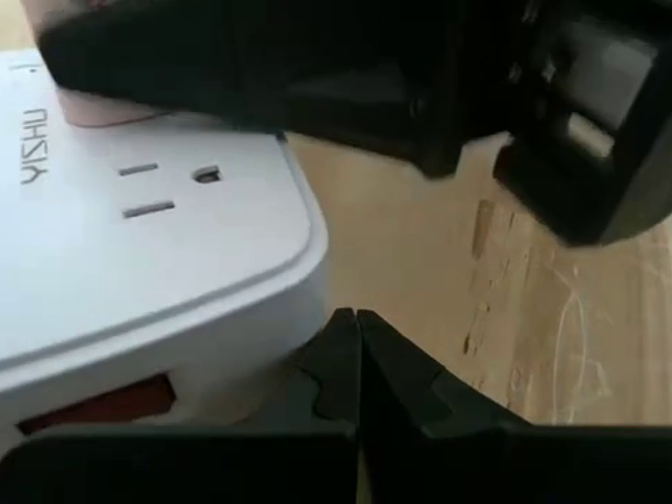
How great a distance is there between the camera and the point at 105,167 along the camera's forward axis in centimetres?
8.8

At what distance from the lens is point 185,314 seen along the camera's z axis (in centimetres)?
7.0

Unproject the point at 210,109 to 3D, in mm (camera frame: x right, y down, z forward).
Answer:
(-25, -29, 91)

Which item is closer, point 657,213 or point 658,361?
point 657,213

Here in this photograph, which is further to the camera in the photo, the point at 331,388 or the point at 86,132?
the point at 86,132

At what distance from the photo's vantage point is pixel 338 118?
0.09 meters

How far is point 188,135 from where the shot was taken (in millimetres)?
96

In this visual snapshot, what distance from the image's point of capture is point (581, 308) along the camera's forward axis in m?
0.12

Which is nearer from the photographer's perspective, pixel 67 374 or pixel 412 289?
pixel 67 374

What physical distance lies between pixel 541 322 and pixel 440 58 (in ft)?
0.24

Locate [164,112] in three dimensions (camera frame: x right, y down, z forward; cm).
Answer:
(-3.8, -3.1, 9.9)

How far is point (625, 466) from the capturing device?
36 millimetres

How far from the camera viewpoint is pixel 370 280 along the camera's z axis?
0.413 feet

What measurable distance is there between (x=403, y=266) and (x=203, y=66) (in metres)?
0.07

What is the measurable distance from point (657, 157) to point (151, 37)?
3.28 inches

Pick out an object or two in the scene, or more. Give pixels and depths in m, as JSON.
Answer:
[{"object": "white power strip", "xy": [45, 240], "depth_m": 0.075}]

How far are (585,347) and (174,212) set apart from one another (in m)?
0.10

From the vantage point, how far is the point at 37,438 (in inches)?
1.30
